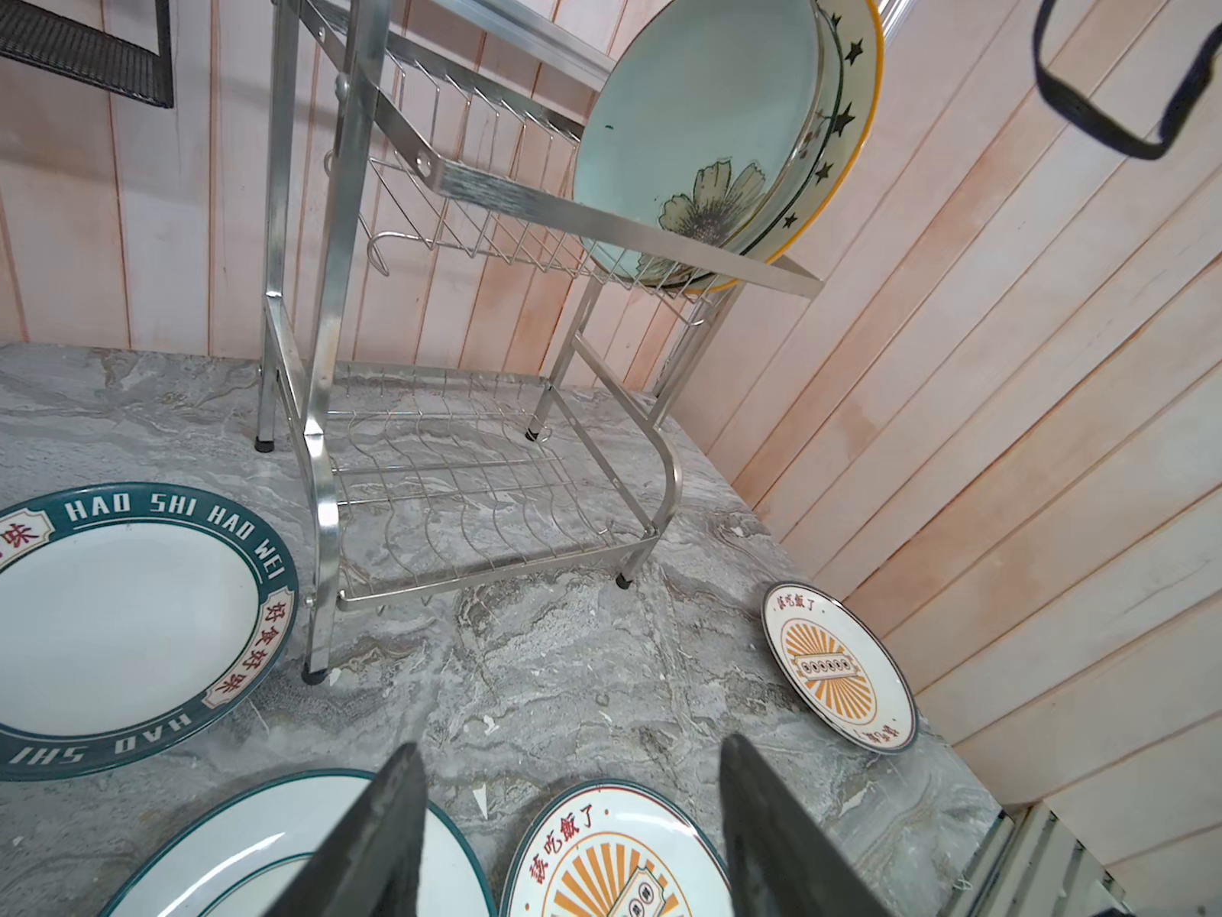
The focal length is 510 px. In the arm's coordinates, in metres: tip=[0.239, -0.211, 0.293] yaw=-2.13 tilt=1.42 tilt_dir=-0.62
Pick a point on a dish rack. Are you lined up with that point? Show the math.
Dish rack: pixel (568, 208)
Where the gripper would land if it went straight down: below the picture
Error right in the picture ~ -0.021 m
Error up in the picture ~ 0.188 m
Picture right, in the arm's axes = (cos(yaw), sin(yaw)) = (cos(-2.13), sin(-2.13)) = (-0.531, -0.848)
Picture up, in the arm's axes = (-sin(yaw), cos(yaw)) = (0.848, -0.531)
Move = error right * picture right + error up * picture up = -0.021 * (-0.531, -0.848) + 0.188 * (0.848, -0.531) = (0.171, -0.082) m
New position = tip + move = (0.239, -0.211) + (0.171, -0.082) = (0.410, -0.293) m
Length of the move = sqrt(0.171**2 + (-0.082)**2) = 0.190 m
Lined up (within 0.02 m)? 0.190 >= 0.02, so no
